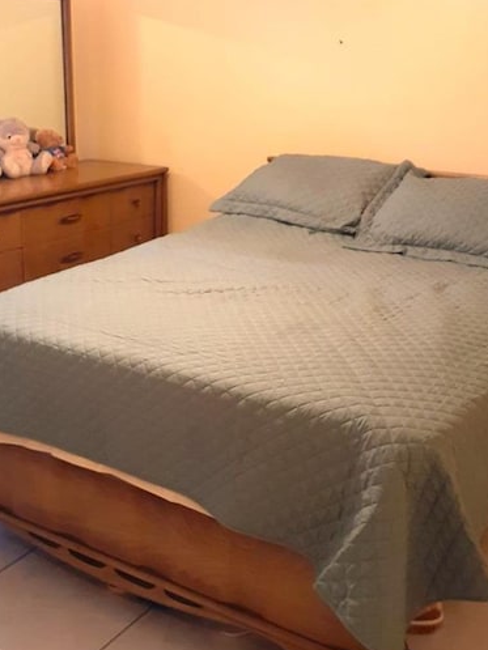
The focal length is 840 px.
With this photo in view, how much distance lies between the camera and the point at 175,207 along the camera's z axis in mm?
4006

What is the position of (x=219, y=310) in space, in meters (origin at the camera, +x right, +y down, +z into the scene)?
(-0.07, -0.04, 2.28)

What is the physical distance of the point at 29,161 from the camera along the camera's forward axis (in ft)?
11.8

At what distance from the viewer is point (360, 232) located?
3.05m

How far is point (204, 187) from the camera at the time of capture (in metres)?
3.90

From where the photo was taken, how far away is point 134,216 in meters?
3.83

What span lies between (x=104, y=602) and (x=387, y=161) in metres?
2.07

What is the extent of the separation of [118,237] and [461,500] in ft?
7.91

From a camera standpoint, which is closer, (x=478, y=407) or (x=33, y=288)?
(x=478, y=407)

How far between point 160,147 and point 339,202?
118cm

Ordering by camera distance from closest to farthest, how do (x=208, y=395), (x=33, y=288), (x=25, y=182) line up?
(x=208, y=395) → (x=33, y=288) → (x=25, y=182)

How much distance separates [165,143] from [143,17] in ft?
1.94

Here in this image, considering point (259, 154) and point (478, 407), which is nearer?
point (478, 407)

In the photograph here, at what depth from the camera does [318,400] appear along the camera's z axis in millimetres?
1754

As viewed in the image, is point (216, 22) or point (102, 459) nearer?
point (102, 459)

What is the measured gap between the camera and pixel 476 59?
10.2 feet

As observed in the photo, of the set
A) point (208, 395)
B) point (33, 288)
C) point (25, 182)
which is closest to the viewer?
point (208, 395)

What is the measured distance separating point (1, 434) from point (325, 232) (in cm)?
147

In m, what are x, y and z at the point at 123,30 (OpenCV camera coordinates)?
(-0.57, -1.40, 3.89)

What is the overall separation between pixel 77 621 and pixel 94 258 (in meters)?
1.87

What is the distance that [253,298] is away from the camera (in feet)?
7.86

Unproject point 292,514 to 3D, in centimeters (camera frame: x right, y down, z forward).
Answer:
(10, 38, 173)

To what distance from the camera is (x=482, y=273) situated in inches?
105
